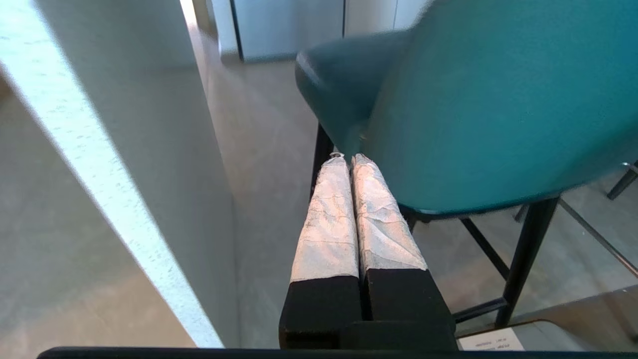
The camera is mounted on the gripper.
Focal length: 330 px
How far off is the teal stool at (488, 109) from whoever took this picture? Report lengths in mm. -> 245 millimeters from the camera.
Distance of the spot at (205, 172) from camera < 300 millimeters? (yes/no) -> No.
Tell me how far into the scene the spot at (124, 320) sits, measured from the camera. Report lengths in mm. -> It's 826 millimeters away.
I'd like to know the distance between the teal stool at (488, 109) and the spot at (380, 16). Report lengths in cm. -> They're about 208.7 centimeters apart.
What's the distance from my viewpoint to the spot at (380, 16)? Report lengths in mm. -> Maybe 2051 millimeters.
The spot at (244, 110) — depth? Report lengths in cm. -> 154.8 centimeters or so.
